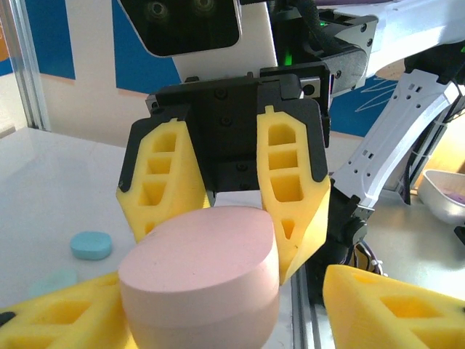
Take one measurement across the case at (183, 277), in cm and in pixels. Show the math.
Actual size: about 3.5 cm
Opposite edges: (119, 277), (278, 277)
Apparent size = 278 - 119 = 159 px
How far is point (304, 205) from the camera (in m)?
0.09
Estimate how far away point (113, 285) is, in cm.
7.5
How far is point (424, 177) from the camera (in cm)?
72.6
